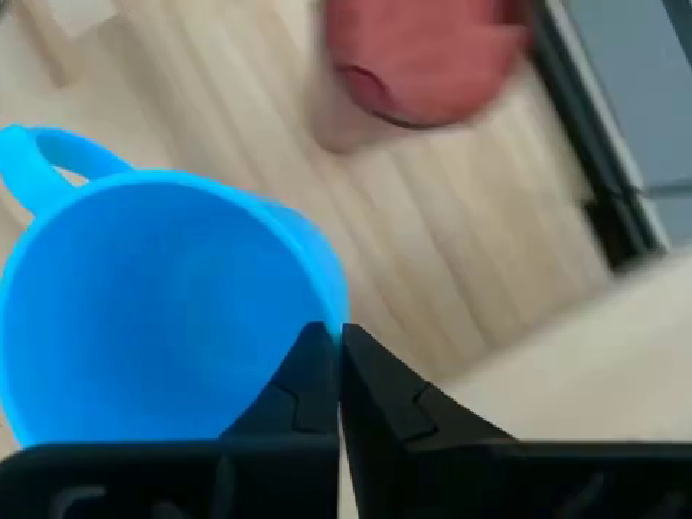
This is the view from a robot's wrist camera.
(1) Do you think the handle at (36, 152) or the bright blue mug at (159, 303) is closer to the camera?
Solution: The handle.
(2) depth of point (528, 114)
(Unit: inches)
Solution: Around 15.1 inches.
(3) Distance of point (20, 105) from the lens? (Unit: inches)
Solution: Around 11.8 inches.
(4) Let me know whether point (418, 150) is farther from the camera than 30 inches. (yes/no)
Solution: No.
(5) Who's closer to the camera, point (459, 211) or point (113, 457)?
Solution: Point (113, 457).
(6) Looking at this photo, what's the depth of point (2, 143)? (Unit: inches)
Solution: Around 4.5 inches.
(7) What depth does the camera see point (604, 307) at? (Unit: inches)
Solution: Around 9.0 inches.
